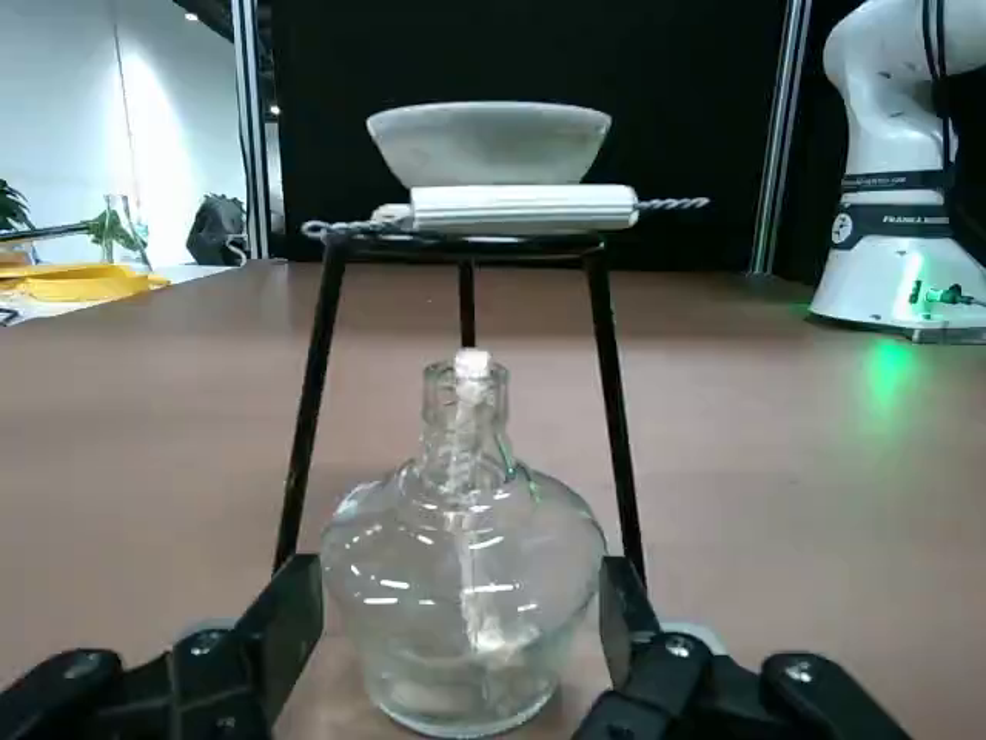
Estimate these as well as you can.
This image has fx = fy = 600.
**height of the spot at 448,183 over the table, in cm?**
13.9 cm

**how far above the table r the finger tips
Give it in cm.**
4.2 cm

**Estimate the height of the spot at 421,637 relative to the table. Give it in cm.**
3.8 cm

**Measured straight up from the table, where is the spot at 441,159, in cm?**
14.5 cm

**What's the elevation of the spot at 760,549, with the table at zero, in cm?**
0.0 cm

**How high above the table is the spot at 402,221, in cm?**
13.0 cm

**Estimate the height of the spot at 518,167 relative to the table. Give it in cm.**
14.4 cm

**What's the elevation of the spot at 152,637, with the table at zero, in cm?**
0.0 cm

